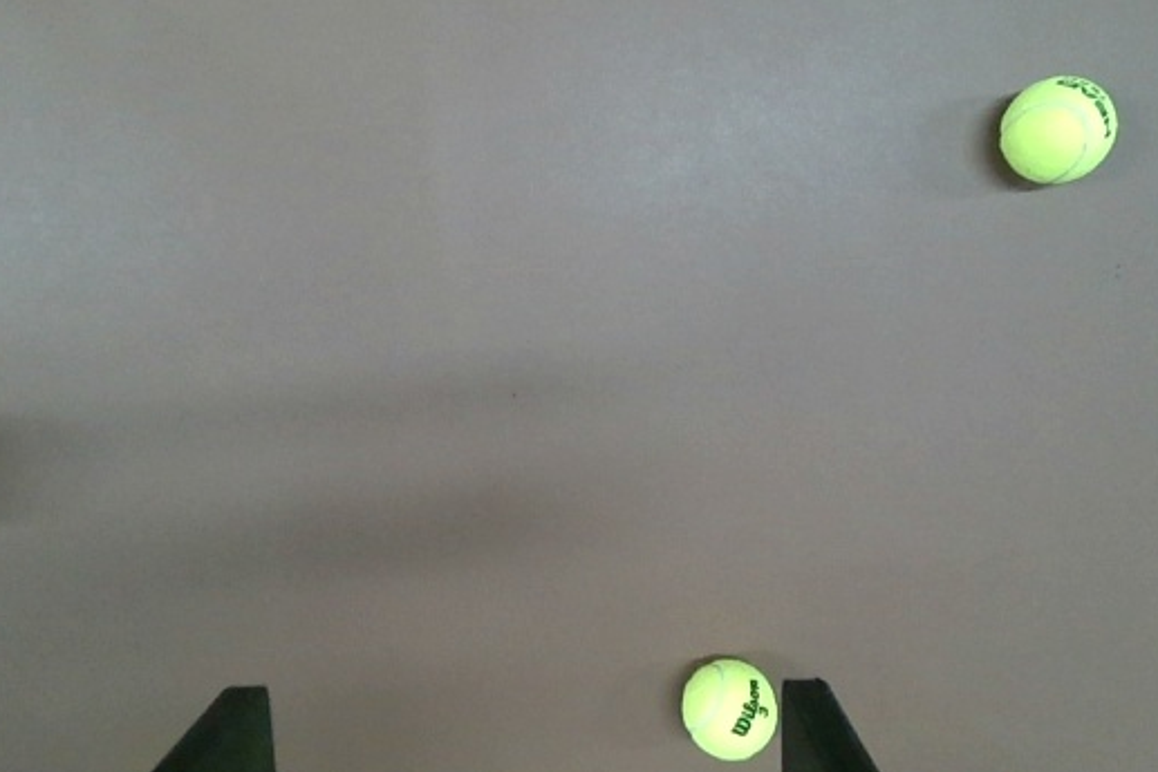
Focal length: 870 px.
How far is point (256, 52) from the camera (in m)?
0.592
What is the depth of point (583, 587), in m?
0.654
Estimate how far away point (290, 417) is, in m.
0.636
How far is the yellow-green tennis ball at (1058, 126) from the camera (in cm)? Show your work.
Real size ≈ 6.5 cm
Edge pixels: (1058, 77), (1058, 182)
Apparent size = 182 - 77 = 105 px
Distance = focal length × real size / apparent size = 870 × 6.5 / 105 = 53.9 cm
